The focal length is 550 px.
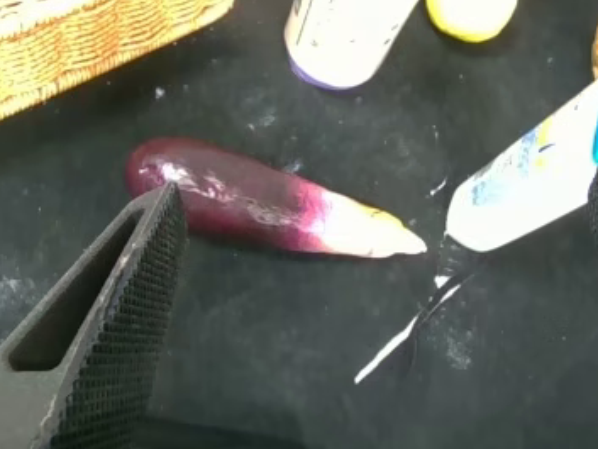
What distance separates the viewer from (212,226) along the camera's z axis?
0.285 m

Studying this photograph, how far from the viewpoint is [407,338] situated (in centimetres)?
31.4

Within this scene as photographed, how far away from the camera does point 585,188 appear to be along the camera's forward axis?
236 millimetres

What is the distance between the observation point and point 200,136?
324 mm

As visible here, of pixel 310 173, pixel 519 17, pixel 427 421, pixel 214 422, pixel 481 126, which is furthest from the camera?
pixel 519 17

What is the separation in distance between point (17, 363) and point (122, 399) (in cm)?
1.8

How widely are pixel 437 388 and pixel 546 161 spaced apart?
0.465 feet

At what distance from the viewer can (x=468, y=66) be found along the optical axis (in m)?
0.389

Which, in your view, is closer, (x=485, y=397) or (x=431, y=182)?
(x=485, y=397)

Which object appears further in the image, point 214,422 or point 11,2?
point 11,2

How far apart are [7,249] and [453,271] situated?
245 mm

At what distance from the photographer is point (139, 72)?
329 mm

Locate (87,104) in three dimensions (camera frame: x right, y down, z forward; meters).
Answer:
(-0.118, -0.068, 0.315)

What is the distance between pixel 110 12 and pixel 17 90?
0.063m

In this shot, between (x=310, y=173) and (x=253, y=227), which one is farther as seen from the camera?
(x=310, y=173)

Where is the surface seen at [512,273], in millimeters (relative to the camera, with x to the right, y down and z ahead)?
(138, 32, 343)

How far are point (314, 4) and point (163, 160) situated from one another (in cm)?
11.8

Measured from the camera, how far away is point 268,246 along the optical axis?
0.297 meters

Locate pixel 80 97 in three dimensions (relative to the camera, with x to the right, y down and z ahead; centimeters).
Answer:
(-12.2, -7.2, 31.5)

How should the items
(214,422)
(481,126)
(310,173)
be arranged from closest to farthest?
(214,422) < (310,173) < (481,126)

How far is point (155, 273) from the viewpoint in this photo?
10.7cm

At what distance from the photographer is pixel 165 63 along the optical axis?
0.334m

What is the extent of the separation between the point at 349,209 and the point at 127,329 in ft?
0.700
